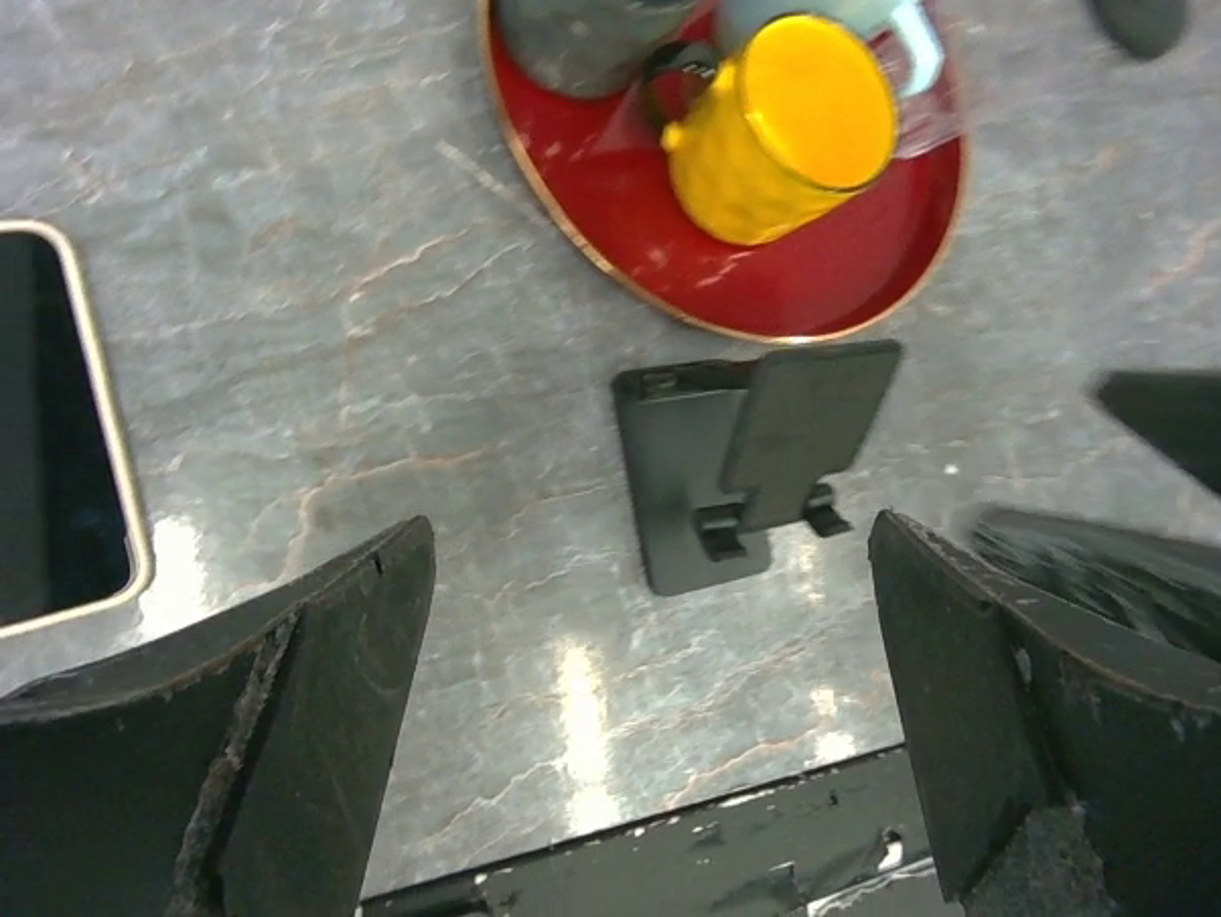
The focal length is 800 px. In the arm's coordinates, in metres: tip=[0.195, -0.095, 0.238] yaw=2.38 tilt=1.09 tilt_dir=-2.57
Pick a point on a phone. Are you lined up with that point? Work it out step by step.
Phone: at (74, 550)
Spot straight below the gripper: (451, 550)
Offset right in the picture: about -0.141 m
Offset up in the picture: about -0.001 m
Picture right, in the arm's axes = (cos(yaw), sin(yaw)) = (cos(2.38), sin(2.38)) = (-0.724, 0.690)
Picture up, in the arm's axes = (-sin(yaw), cos(yaw)) = (-0.690, -0.724)
Move = offset right * picture right + offset up * picture up = -0.141 * (-0.724, 0.690) + (-0.001) * (-0.690, -0.724) = (0.103, -0.097) m
Goal = tip + move = (0.195, -0.095) + (0.103, -0.097) = (0.298, -0.192) m
Length of the move = sqrt(0.103^2 + (-0.097)^2) = 0.141 m
Lined up (within 0.02 m)? 0.141 >= 0.02, so no
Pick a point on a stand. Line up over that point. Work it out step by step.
Stand: at (733, 445)
Spot straight below the gripper: (451, 550)
Offset right in the picture: about 0.086 m
Offset up in the picture: about 0.038 m
Picture right, in the arm's axes = (cos(yaw), sin(yaw)) = (cos(2.38), sin(2.38)) = (-0.724, 0.690)
Picture up, in the arm's axes = (-sin(yaw), cos(yaw)) = (-0.690, -0.724)
Move = offset right * picture right + offset up * picture up = 0.086 * (-0.724, 0.690) + 0.038 * (-0.690, -0.724) = (-0.088, 0.032) m
Goal = tip + move = (0.195, -0.095) + (-0.088, 0.032) = (0.107, -0.063) m
Length of the move = sqrt((-0.088)^2 + 0.032^2) = 0.094 m
Lined up already (within 0.02 m)? 0.094 >= 0.02, so no
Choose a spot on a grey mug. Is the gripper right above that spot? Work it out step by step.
Grey mug: at (583, 9)
Spot straight below the gripper: (451, 550)
Offset right in the picture: about 0.033 m
Offset up in the picture: about 0.225 m
Picture right, in the arm's axes = (cos(yaw), sin(yaw)) = (cos(2.38), sin(2.38)) = (-0.724, 0.690)
Picture up, in the arm's axes = (-sin(yaw), cos(yaw)) = (-0.690, -0.724)
Move = offset right * picture right + offset up * picture up = 0.033 * (-0.724, 0.690) + 0.225 * (-0.690, -0.724) = (-0.179, -0.140) m
Goal = tip + move = (0.195, -0.095) + (-0.179, -0.140) = (0.016, -0.235) m
Length of the move = sqrt((-0.179)^2 + (-0.140)^2) = 0.227 m
Lined up (within 0.02 m)? 0.227 >= 0.02, so no
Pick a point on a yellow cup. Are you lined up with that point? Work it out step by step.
Yellow cup: at (792, 130)
Spot straight below the gripper: (451, 550)
Offset right in the picture: about 0.128 m
Offset up in the picture: about 0.184 m
Picture right, in the arm's axes = (cos(yaw), sin(yaw)) = (cos(2.38), sin(2.38)) = (-0.724, 0.690)
Picture up, in the arm's axes = (-sin(yaw), cos(yaw)) = (-0.690, -0.724)
Move = offset right * picture right + offset up * picture up = 0.128 * (-0.724, 0.690) + 0.184 * (-0.690, -0.724) = (-0.220, -0.045) m
Goal = tip + move = (0.195, -0.095) + (-0.220, -0.045) = (-0.025, -0.140) m
Length of the move = sqrt((-0.220)^2 + (-0.045)^2) = 0.225 m
Lined up (within 0.02 m)? 0.225 >= 0.02, so no
